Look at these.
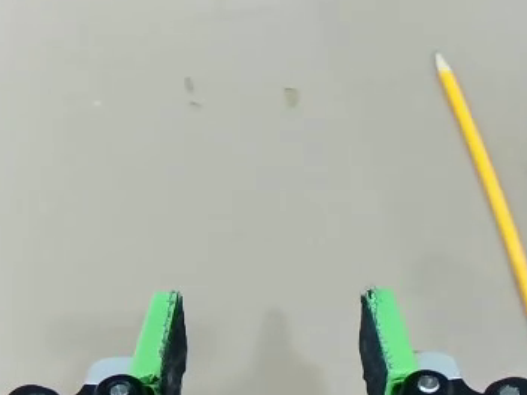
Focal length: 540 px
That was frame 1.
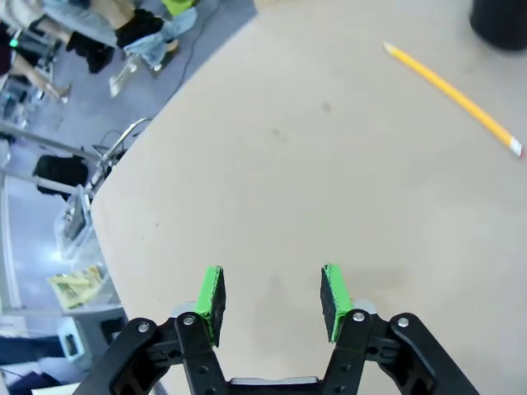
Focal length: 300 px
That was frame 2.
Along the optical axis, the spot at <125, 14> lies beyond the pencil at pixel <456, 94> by 1269 millimetres.
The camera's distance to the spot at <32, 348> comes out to 1114 millimetres.
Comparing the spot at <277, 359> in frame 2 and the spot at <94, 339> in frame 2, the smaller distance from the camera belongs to the spot at <277, 359> in frame 2.
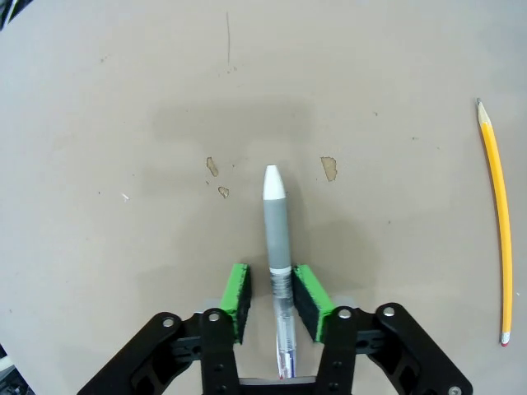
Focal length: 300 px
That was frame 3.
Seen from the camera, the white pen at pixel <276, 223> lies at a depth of 144 millimetres.
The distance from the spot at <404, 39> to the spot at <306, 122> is 70 millimetres.
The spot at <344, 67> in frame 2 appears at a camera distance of 286 millimetres.
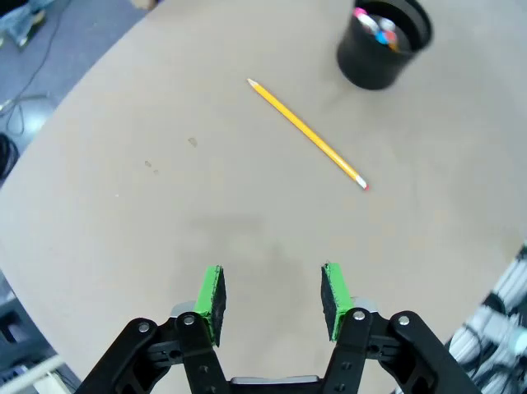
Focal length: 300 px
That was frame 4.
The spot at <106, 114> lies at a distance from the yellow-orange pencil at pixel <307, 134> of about 247 millimetres.
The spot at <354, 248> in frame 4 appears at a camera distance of 316 millimetres.
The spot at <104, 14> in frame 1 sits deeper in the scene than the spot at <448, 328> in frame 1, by 46 millimetres.
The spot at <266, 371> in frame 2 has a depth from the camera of 268 millimetres.
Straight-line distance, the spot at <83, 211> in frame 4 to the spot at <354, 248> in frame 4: 328 millimetres.
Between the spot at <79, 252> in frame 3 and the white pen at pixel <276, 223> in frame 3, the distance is 130 millimetres.
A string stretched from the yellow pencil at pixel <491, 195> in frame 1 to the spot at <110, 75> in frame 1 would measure 230 millimetres.
